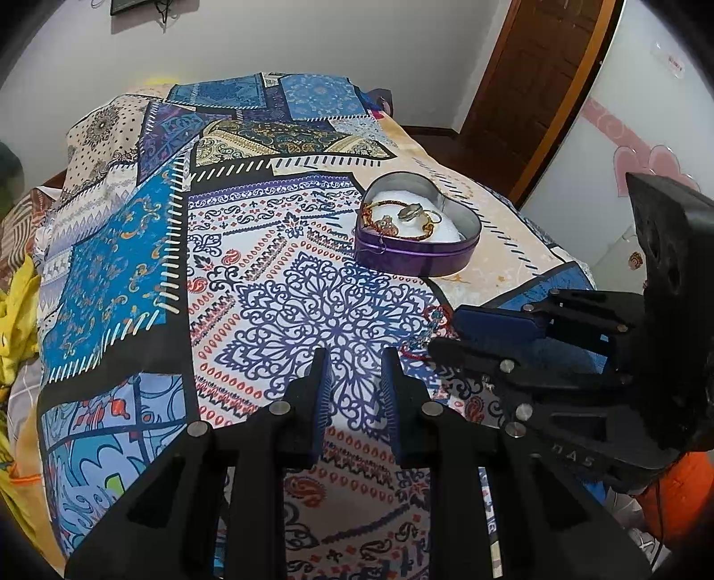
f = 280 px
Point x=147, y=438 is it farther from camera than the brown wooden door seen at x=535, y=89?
no

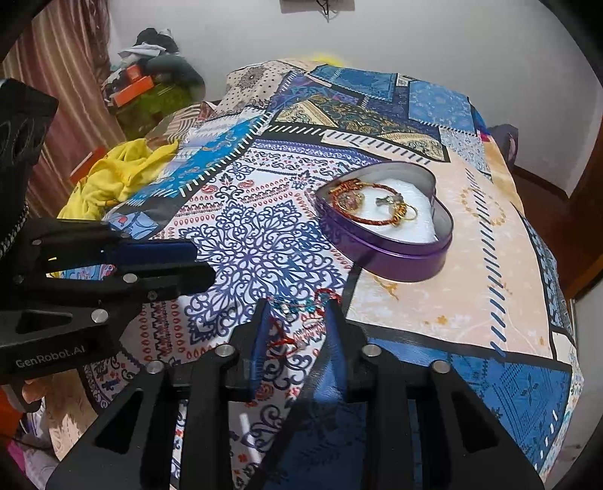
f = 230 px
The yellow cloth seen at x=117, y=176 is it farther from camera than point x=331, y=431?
yes

